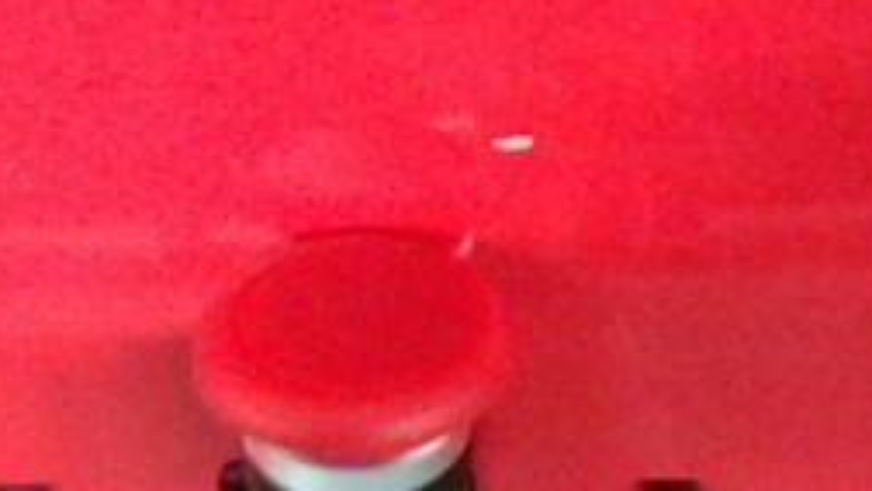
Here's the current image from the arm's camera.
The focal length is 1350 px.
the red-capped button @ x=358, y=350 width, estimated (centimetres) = 3.7
